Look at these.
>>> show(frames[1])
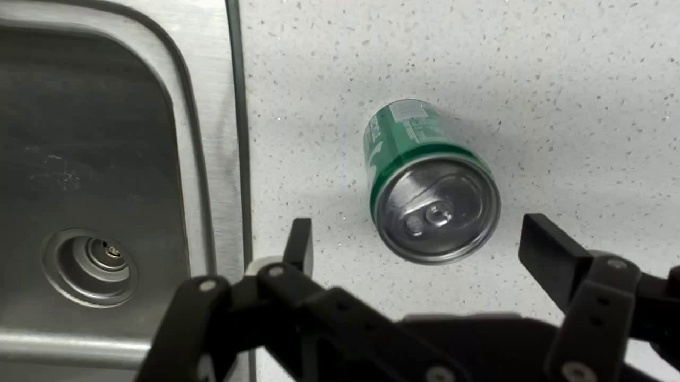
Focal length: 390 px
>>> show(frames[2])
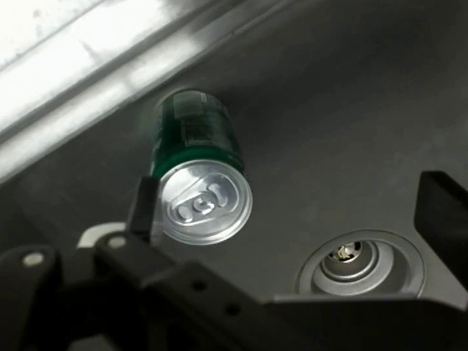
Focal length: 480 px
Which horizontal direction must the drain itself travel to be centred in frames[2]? left
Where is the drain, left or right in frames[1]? left
